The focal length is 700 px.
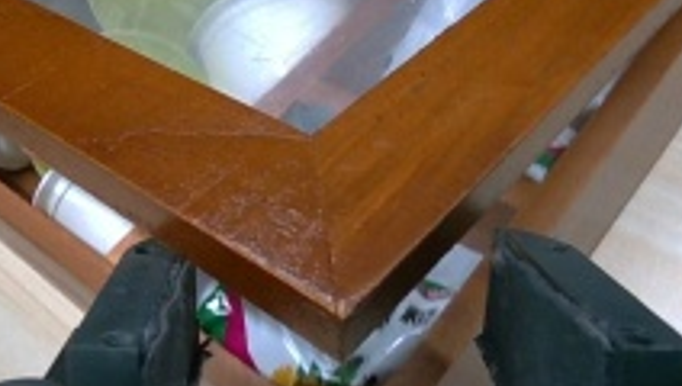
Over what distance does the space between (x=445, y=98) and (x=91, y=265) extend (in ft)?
0.245

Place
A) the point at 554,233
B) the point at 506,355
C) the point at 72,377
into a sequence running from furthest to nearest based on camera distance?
1. the point at 554,233
2. the point at 506,355
3. the point at 72,377

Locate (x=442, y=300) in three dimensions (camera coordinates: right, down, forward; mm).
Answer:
(19, 21, 137)

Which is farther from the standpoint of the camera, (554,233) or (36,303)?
(36,303)

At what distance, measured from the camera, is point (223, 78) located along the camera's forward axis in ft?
0.553

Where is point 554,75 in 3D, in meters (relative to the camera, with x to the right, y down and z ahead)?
(0.028, -0.015, 0.095)

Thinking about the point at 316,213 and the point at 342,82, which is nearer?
the point at 316,213

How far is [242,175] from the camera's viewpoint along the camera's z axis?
0.277ft

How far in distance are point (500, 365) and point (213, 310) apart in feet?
0.225

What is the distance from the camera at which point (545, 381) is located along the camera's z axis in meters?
0.082

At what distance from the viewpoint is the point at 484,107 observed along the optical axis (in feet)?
0.299

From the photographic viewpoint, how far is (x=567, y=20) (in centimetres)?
10.3

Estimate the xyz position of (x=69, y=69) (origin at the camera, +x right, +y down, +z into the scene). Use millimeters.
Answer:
(-40, -18, 101)

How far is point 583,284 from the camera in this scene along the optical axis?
0.082 metres

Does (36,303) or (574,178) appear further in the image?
(36,303)

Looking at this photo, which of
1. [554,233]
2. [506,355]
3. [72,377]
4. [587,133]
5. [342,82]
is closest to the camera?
[72,377]

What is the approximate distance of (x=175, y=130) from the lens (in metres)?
0.090

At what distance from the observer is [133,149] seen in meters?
0.088

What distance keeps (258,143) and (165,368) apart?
3.1cm

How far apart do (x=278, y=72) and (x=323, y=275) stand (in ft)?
0.329

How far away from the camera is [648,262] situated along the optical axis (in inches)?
7.17

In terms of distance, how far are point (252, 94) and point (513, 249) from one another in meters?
0.088
